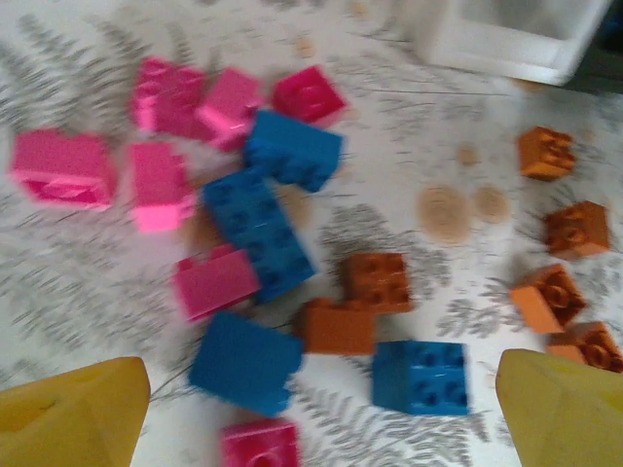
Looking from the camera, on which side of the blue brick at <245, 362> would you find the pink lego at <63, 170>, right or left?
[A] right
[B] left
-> [B]
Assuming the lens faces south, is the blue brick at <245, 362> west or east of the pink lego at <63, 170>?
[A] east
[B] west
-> [B]
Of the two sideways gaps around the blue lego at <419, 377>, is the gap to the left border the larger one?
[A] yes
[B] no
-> [A]
